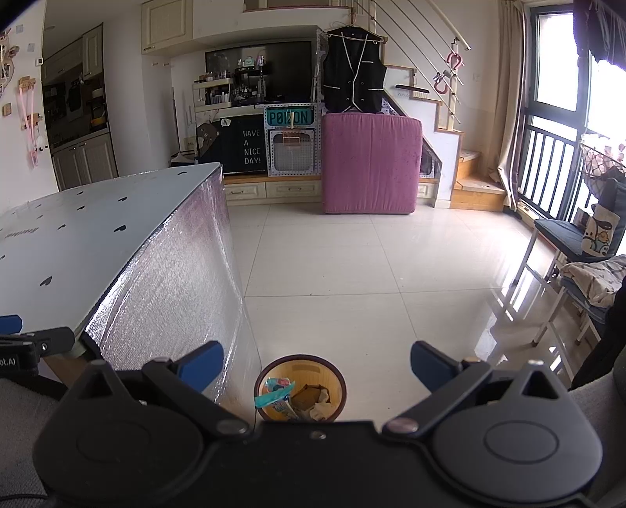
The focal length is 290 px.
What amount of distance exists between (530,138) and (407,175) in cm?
143.2

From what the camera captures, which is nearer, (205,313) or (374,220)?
(205,313)

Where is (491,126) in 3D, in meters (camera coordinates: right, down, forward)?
(1.730, -1.460, 2.286)

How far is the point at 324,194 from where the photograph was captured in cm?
211.1

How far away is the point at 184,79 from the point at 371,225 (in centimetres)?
220.3

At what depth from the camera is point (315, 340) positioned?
122.0cm

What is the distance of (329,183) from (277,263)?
0.76 metres

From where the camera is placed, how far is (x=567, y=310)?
1266mm

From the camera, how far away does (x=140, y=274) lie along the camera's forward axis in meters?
0.37

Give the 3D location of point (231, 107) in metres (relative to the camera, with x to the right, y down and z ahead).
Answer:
(-0.699, -1.306, 1.968)

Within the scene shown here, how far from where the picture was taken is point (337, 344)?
119.7 cm

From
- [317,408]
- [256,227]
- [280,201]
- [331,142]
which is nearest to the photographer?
[317,408]

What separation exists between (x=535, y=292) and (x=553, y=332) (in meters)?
0.56

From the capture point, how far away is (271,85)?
6.975 ft

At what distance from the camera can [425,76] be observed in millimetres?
1738

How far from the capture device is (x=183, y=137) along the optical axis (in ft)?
7.86

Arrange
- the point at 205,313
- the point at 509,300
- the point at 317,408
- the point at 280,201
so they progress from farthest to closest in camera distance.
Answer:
the point at 280,201
the point at 509,300
the point at 317,408
the point at 205,313

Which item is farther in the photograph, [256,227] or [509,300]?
[256,227]

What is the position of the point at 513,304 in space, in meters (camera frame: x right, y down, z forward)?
(1.081, 0.183, 1.356)

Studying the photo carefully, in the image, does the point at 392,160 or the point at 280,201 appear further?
the point at 280,201

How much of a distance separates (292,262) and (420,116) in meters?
1.50

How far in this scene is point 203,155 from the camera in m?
2.19

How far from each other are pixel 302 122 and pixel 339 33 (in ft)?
2.52
